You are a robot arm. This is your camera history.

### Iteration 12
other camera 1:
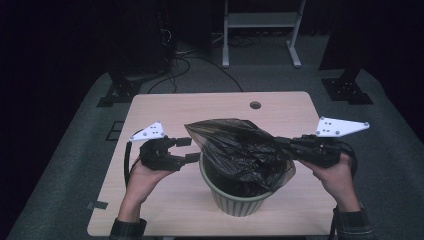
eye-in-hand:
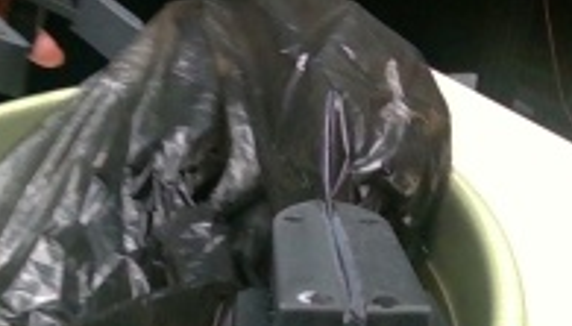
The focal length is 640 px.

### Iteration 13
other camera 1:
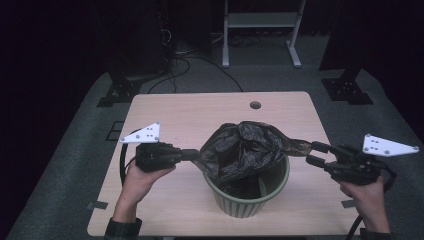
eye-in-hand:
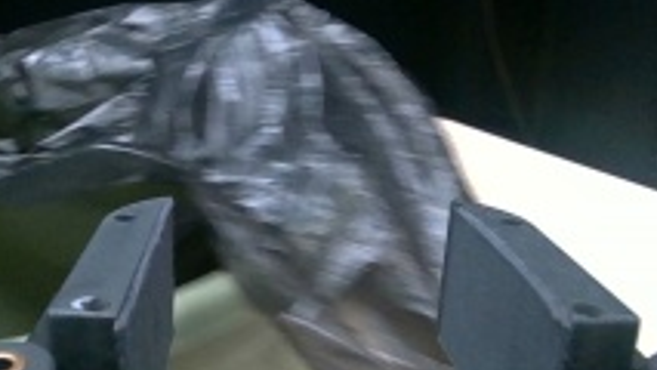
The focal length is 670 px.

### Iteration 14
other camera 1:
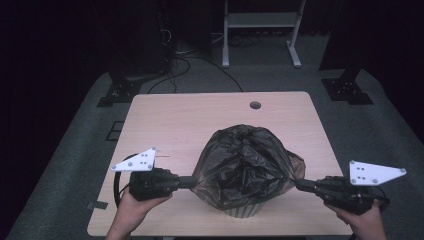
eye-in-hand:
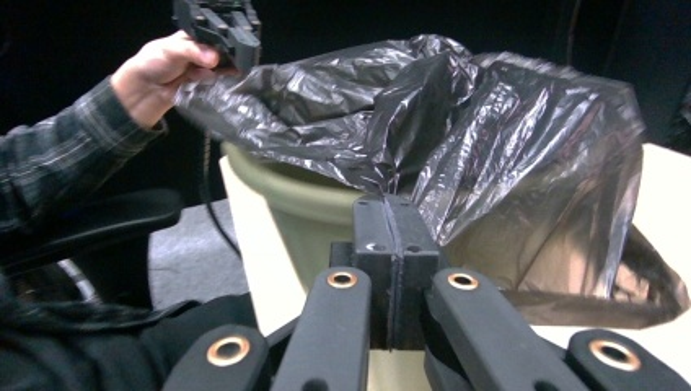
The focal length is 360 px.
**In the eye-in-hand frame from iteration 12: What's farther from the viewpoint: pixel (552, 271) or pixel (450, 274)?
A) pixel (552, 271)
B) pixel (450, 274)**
A)

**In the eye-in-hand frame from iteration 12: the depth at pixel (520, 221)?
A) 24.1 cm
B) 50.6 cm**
B)

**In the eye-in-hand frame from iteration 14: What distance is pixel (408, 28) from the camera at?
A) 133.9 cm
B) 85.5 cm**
A)

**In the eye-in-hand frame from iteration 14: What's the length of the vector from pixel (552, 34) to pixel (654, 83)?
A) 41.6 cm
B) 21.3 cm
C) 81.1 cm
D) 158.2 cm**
A)

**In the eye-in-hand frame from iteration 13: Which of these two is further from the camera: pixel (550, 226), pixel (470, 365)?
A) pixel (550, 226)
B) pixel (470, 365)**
A)

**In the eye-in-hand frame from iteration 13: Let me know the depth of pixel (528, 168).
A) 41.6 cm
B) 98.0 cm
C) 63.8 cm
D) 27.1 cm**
C)

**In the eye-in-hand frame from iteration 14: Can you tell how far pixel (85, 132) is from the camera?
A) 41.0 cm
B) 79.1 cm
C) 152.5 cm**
A)

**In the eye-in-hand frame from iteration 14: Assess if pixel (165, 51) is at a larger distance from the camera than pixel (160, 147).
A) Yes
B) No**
B)

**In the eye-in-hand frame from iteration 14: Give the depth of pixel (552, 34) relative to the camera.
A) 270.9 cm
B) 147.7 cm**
B)

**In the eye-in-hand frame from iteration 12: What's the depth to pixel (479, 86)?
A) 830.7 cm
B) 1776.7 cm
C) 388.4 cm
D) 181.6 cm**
D)

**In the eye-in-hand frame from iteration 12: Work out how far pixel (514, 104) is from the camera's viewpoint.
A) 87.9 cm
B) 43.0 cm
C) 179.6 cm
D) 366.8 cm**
C)

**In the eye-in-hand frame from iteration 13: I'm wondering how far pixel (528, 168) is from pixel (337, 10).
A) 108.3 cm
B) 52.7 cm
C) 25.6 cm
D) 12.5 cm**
A)

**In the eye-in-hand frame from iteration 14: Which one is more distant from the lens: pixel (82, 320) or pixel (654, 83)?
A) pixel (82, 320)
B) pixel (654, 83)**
B)

